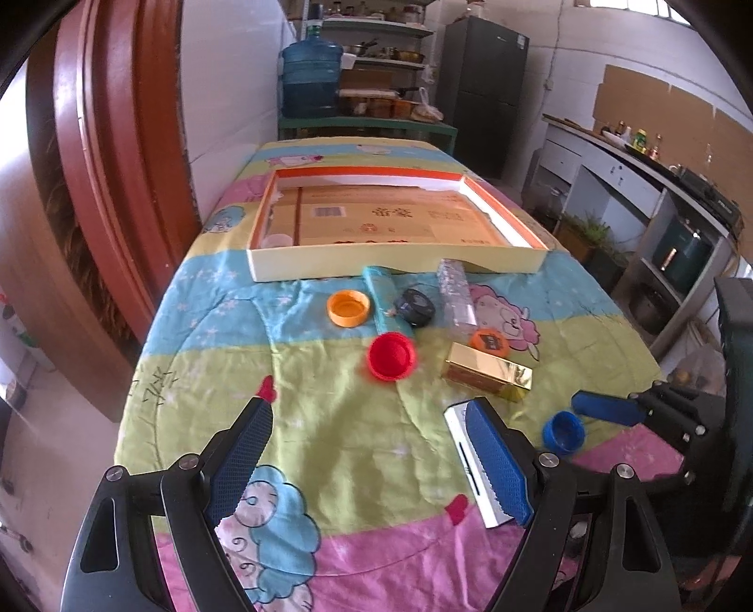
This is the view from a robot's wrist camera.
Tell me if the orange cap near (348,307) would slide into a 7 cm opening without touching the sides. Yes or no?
yes
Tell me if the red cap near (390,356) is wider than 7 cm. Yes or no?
no
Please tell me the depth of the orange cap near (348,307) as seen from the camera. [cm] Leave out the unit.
22.0
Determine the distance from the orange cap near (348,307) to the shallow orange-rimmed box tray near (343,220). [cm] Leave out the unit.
13.8
